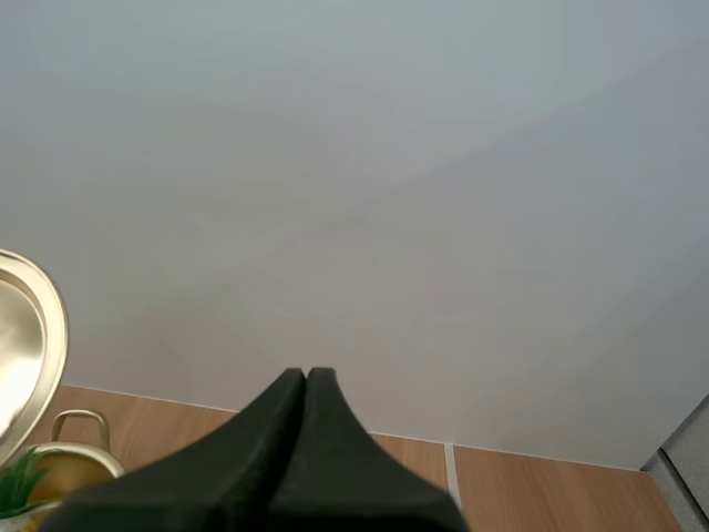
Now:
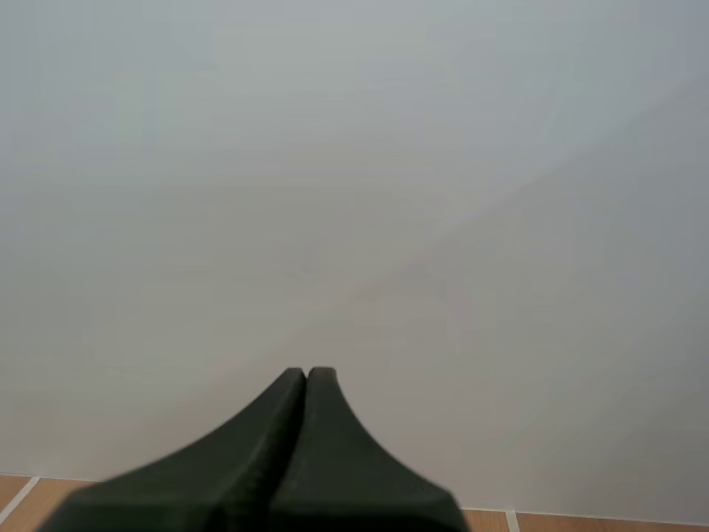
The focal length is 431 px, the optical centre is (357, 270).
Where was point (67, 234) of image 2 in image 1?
[25, 116]
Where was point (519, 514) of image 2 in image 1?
[456, 447]
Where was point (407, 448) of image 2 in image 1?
[361, 378]
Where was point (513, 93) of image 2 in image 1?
[521, 28]
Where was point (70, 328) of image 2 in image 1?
[25, 222]
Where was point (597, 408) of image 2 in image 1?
[544, 358]
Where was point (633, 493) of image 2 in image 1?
[560, 436]
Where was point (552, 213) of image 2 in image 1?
[537, 162]
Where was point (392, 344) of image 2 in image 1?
[361, 275]
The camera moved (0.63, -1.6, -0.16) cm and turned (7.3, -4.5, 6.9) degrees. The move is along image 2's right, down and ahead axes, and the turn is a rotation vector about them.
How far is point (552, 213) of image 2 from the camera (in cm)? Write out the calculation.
In image 1: (537, 162)
Lens distortion: small
Corrected for the turn = (537, 162) rotated by (-7.3, 4.5, -6.9) degrees = (561, 193)
Shift in y = 193 - 213 = -20 px
Pixels from centre = 193 - 270 = -77 px
Depth = (focal length * move down - pixels from centre * move ahead) / shift = (431 * (-1.6) - (-77) * (-0.16)) / (-20) = (-689.6 - 12.32) / (-20) = -701.92 / (-20) = 35.1 cm
